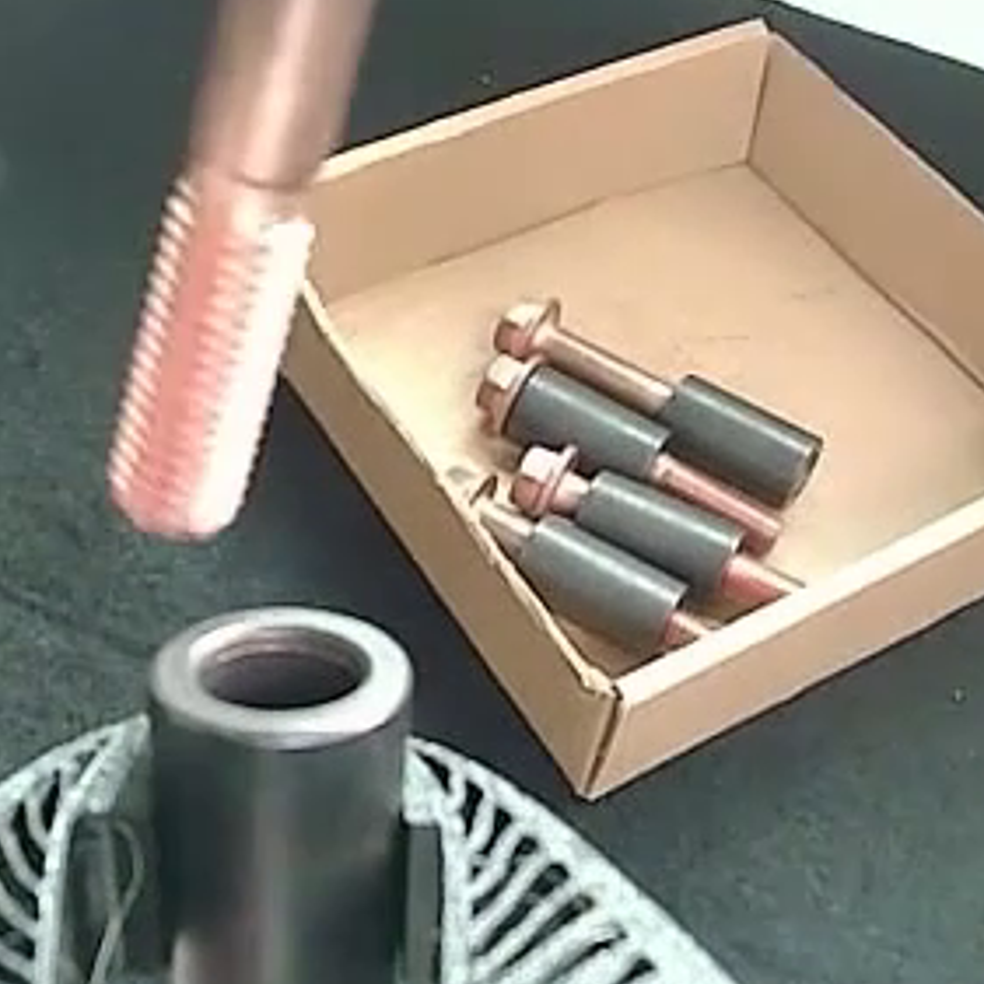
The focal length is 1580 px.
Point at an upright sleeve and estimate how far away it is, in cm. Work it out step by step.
Position in the image: (278, 901)
Endpoints: (150, 862), (408, 881)
Size in pixels = √((408 - 150)² + (881 - 862)²) = 259 px
Real size ≈ 2.0 cm
Depth = focal length · real size / size in pixels = 1580 · 2.0 / 259 = 12.2 cm
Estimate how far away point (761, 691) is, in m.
0.34
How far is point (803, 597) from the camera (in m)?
0.32
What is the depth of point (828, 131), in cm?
43.6
